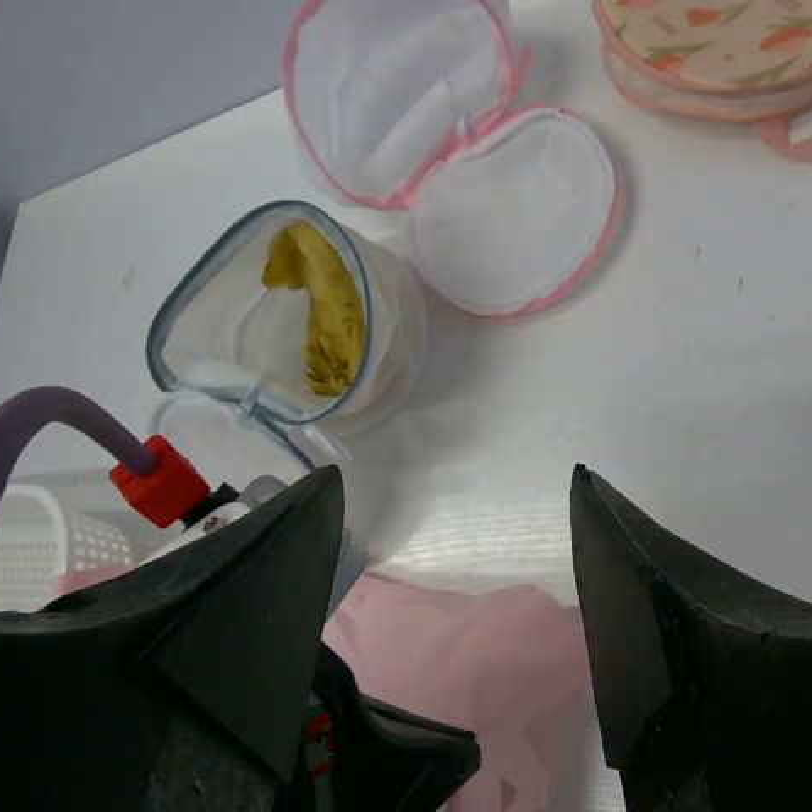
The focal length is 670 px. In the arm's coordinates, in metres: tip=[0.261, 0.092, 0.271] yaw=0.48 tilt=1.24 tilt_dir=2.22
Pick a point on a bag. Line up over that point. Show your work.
Bag: at (731, 60)
Spot straight below the gripper: (681, 572)
Gap right in the image: about 0.066 m
Gap up in the image: about 0.308 m
Image right, in the arm's axes = (cos(yaw), sin(yaw)) = (cos(0.48), sin(0.48)) = (0.887, 0.462)
Image up, in the arm's axes = (-sin(yaw), cos(yaw)) = (-0.462, 0.887)
Move = gap right * image right + gap up * image up = 0.066 * (0.887, 0.462) + 0.308 * (-0.462, 0.887) = (-0.084, 0.304) m
New position = tip + move = (0.261, 0.092) + (-0.084, 0.304) = (0.177, 0.396) m
Distance to move = sqrt((-0.084)^2 + 0.304^2) = 0.315 m
Lined up to begin with (within 0.02 m)? 0.315 >= 0.02, so no
